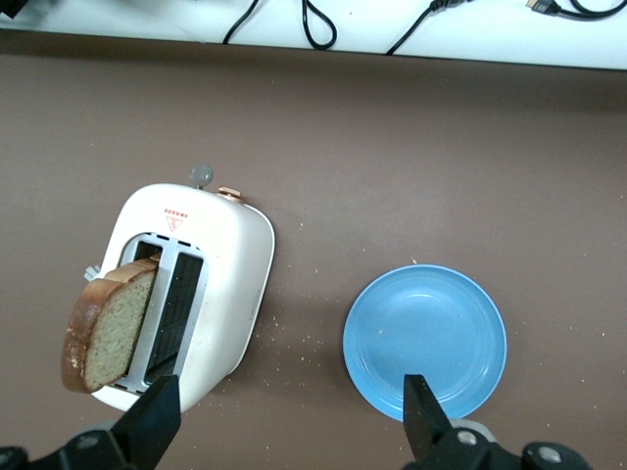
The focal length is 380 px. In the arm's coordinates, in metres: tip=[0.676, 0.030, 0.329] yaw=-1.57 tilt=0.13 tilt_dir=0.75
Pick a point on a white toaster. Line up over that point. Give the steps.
White toaster: at (216, 283)
Where the gripper would land: (332, 288)
Offset right in the picture ≈ -0.098 m
Offset up in the picture ≈ 0.024 m
Picture right, in the arm's axes = (cos(yaw), sin(yaw)) = (cos(-1.57), sin(-1.57)) = (0.001, -1.000)
Picture up, in the arm's axes = (-sin(yaw), cos(yaw)) = (1.000, 0.001)
Move = offset right × picture right + offset up × picture up = -0.098 × (0.001, -1.000) + 0.024 × (1.000, 0.001) = (0.024, 0.098) m
Target = tip + move = (0.676, 0.030) + (0.024, 0.098) = (0.700, 0.128) m
Length of the move = √(0.024² + 0.098²) = 0.101 m
Lined up before the move (within 0.02 m)? 0.101 ≥ 0.02, so no
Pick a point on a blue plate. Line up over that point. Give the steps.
Blue plate: at (425, 340)
Where the gripper would land: (332, 288)
Offset right in the picture ≈ 0.118 m
Offset up in the picture ≈ -0.067 m
Picture right, in the arm's axes = (cos(yaw), sin(yaw)) = (cos(-1.57), sin(-1.57)) = (0.001, -1.000)
Picture up, in the arm's axes = (-sin(yaw), cos(yaw)) = (1.000, 0.001)
Move = offset right × picture right + offset up × picture up = 0.118 × (0.001, -1.000) + (-0.067) × (1.000, 0.001) = (-0.067, -0.118) m
Target = tip + move = (0.676, 0.030) + (-0.067, -0.118) = (0.609, -0.088) m
Length of the move = √((-0.067)² + (-0.118)²) = 0.136 m
Lined up before the move (within 0.02 m)? 0.136 ≥ 0.02, so no
